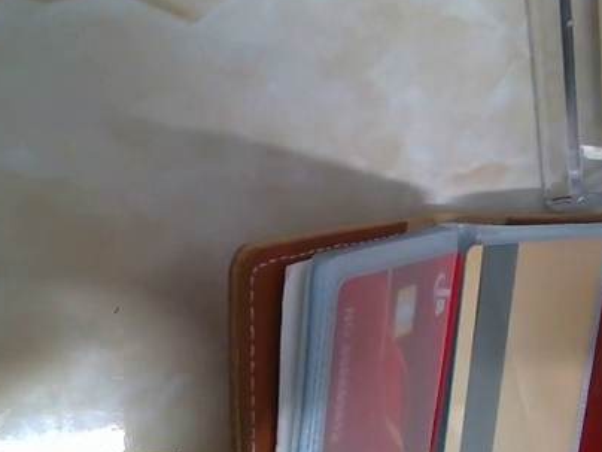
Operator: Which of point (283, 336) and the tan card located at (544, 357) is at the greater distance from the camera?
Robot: the tan card located at (544, 357)
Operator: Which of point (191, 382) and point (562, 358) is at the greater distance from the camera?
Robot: point (562, 358)
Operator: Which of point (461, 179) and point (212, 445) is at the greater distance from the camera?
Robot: point (461, 179)
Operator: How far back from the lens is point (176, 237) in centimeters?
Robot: approximately 11.9 cm
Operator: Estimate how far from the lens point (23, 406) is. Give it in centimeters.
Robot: approximately 10.8 cm
